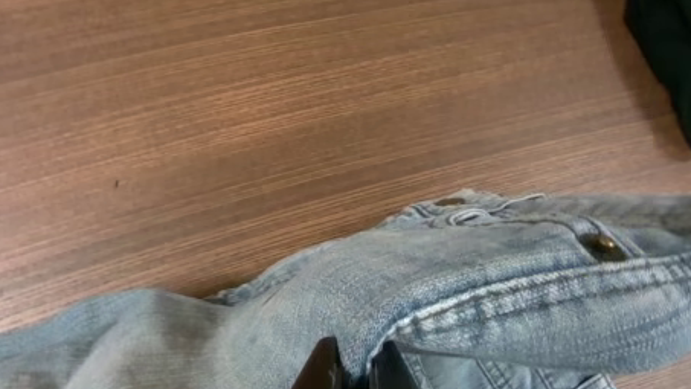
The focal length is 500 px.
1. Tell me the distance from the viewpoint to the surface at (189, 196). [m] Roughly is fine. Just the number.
0.33
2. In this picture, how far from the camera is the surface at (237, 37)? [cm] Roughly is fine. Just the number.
36
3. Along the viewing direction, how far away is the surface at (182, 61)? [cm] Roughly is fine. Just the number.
35
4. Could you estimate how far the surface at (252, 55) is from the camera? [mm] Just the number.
357
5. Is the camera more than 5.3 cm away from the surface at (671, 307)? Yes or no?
Yes.
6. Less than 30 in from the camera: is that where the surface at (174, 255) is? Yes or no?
Yes.
